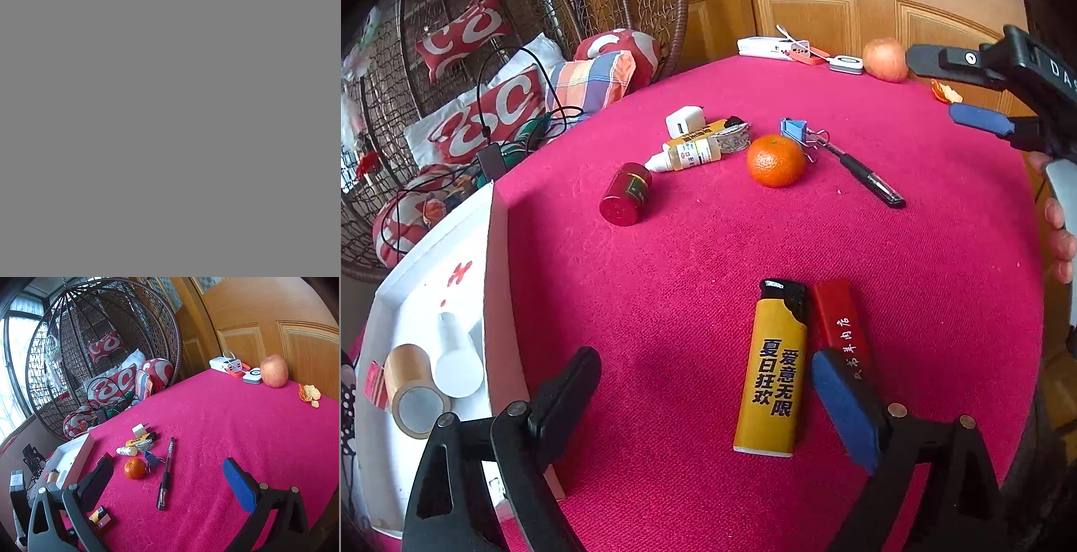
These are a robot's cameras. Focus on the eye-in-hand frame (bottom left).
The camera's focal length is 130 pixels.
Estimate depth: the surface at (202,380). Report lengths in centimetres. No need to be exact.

Its depth is about 45 centimetres.

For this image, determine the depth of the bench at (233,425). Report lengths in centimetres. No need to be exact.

22 centimetres from the camera.

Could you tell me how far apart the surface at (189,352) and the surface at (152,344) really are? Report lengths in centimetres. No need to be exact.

Looks like 29 centimetres.

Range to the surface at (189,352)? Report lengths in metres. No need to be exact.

Estimated at 0.74 metres.

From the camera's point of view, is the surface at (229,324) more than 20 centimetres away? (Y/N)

Y.

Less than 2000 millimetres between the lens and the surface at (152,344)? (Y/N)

Y.

